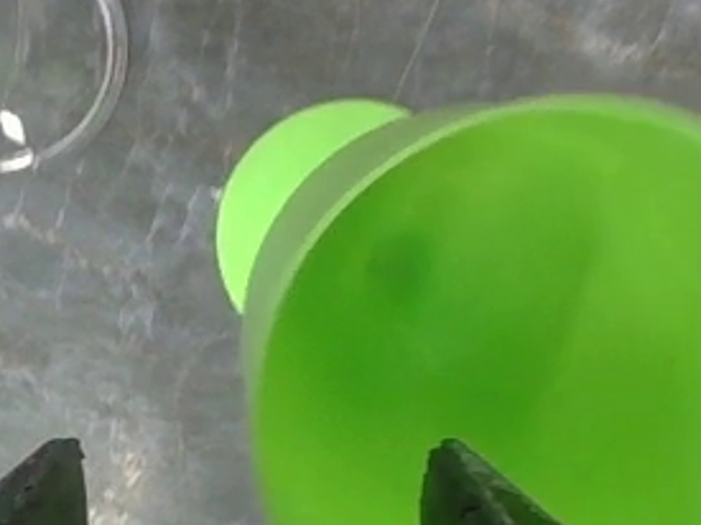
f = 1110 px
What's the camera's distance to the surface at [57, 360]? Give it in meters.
0.30m.
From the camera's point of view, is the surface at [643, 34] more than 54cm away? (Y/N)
N.
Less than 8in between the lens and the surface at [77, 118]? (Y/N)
N.
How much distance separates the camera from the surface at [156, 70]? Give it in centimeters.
29cm.
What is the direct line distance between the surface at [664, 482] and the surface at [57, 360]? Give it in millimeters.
179mm.
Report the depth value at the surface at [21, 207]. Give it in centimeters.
29cm.
